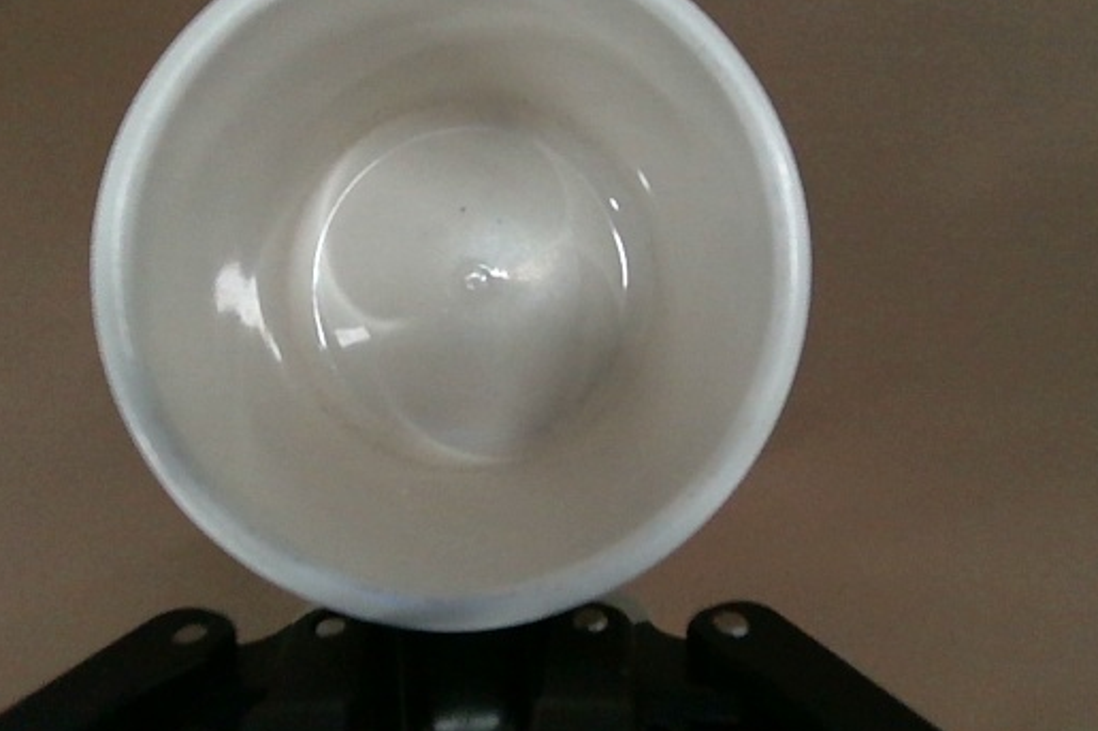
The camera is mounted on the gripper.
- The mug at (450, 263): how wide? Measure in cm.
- Around 10.3 centimetres
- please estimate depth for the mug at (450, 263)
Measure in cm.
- Around 17.8 centimetres
